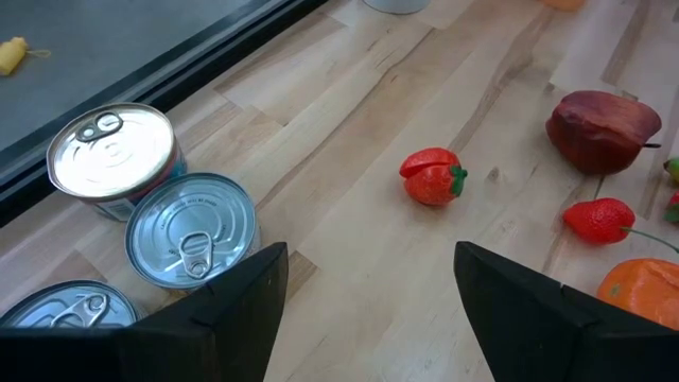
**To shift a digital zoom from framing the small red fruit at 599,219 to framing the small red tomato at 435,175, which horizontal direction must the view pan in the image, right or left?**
left

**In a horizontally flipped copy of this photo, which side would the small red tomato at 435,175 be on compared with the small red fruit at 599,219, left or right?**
right

